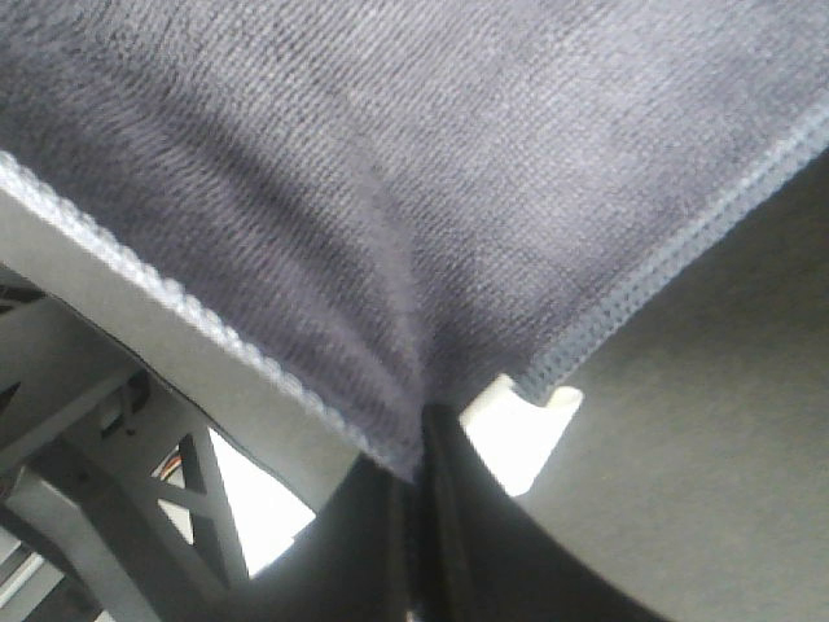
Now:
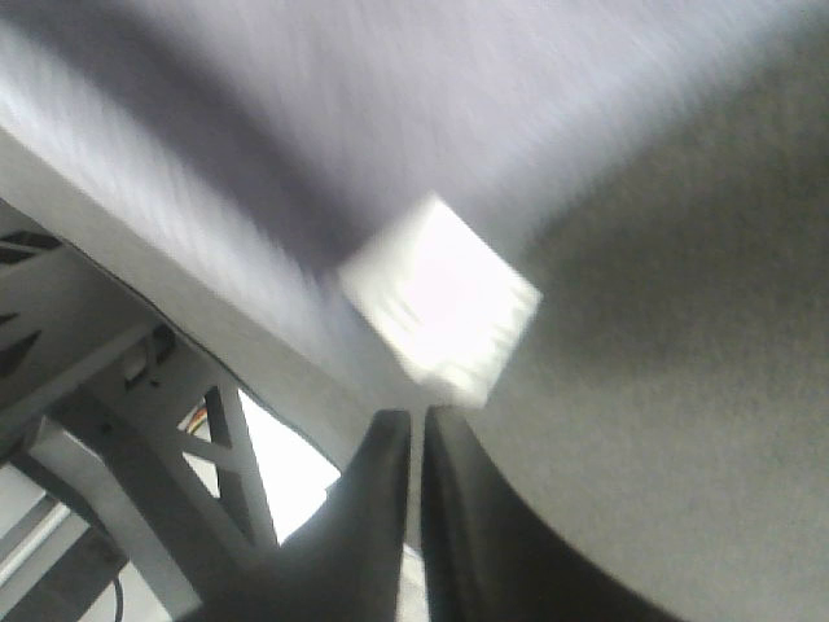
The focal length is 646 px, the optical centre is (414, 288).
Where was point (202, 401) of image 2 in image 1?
[176, 448]
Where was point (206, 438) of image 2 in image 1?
[180, 485]
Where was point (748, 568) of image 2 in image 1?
[672, 582]
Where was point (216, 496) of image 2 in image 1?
[191, 542]
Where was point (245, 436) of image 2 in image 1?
[219, 482]
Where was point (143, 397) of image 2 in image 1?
[118, 446]
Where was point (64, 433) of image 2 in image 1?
[41, 483]
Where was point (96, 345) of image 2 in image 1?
[73, 396]
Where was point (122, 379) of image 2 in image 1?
[98, 428]
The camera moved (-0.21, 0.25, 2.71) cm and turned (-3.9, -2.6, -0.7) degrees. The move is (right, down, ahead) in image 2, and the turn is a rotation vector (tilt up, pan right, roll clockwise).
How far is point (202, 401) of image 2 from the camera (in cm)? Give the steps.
Match in image 1: (176, 448)
Lens distortion: small
Without the rotation = (176, 448) rotated by (3.9, 2.6, 0.7) degrees = (210, 397)
Parallax in x = 210 - 202 = 8 px, too small to triangulate
Depth ≈ 46.4 cm
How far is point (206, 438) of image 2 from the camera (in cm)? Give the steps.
Match in image 1: (180, 485)
Lens distortion: small
Without the rotation = (180, 485) rotated by (3.9, 2.6, 0.7) degrees = (214, 433)
Parallax in x = 214 - 206 = 8 px, too small to triangulate
Depth ≈ 45.0 cm
